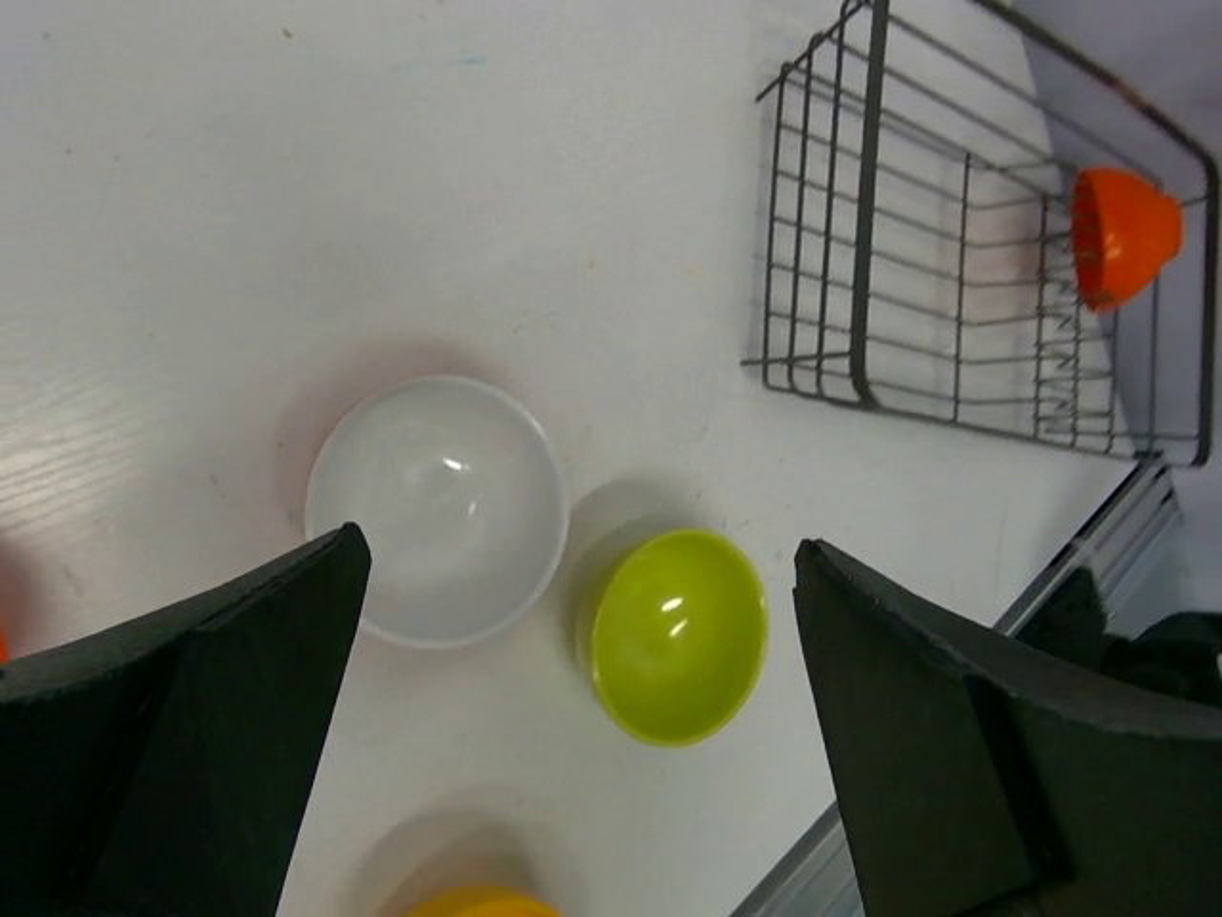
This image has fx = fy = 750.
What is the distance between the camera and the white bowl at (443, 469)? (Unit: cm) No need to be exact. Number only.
37

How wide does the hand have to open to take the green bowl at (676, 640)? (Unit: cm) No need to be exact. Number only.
11

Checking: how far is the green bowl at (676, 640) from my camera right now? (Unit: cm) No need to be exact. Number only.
43

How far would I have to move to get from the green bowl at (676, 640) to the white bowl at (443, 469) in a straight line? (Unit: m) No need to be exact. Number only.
0.17

